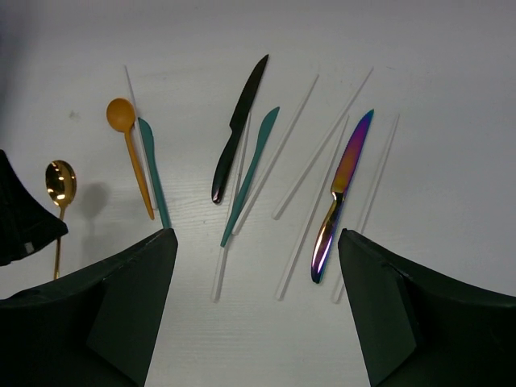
As a shutter curtain closes across the frame starting from the left, which is hidden last, the teal knife at (251, 173) or the iridescent knife at (342, 193)?
1) the teal knife 2) the iridescent knife
2

If x-coordinates increased from the right edge toward the left edge, would the teal knife at (251, 173) have a lower x-coordinate than the iridescent knife at (342, 193)?
1) yes 2) no
2

